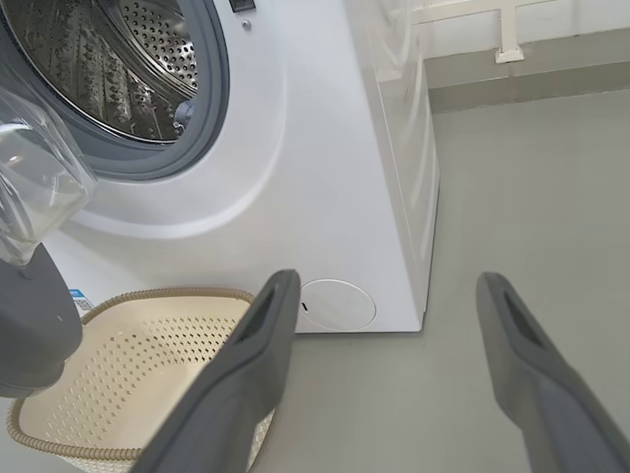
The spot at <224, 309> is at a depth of 0.600 m.
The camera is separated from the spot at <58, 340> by 0.311 m.
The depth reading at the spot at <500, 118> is 0.975 m.
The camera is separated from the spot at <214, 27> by 0.401 m.
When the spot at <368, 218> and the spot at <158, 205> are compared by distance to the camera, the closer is the spot at <368, 218>.
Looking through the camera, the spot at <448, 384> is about 0.518 m away.
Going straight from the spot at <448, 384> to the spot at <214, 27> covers 0.449 m.
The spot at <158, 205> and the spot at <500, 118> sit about 0.770 m from each other.
